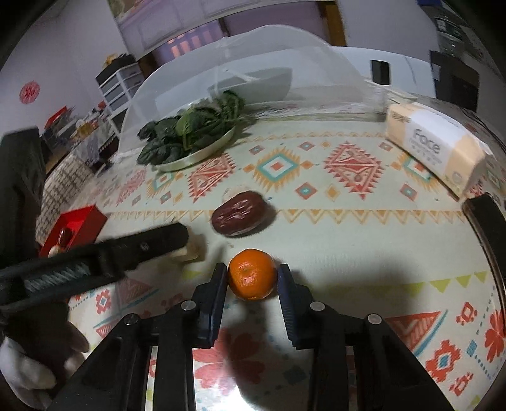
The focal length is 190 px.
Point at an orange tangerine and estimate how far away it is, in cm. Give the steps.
Location: (251, 273)
Endpoints: (252, 248), (252, 300)
Apparent size = 300 - 248 = 52 px
True size ≈ 3.3 cm
Depth = focal length × true size / apparent size = 190 × 3.3 / 52 = 12.1 cm
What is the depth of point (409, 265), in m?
0.109
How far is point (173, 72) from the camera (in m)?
0.382
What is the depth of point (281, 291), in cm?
9.7
